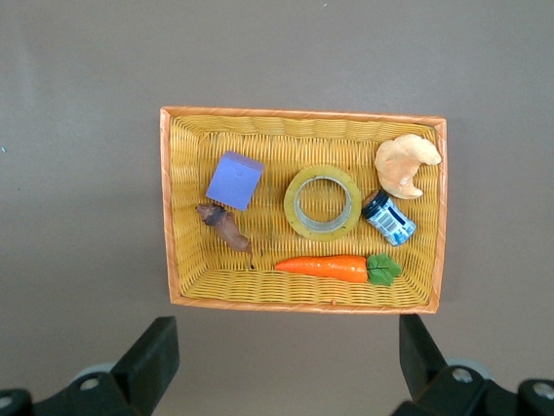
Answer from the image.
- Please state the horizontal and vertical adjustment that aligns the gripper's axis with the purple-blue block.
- left: 3.7 inches, then up: 0.8 inches
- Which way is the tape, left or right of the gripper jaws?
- right
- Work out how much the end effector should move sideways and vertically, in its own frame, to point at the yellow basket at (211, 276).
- left: 5.6 inches, then down: 5.1 inches
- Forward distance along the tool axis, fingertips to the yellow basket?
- ~15.8 inches
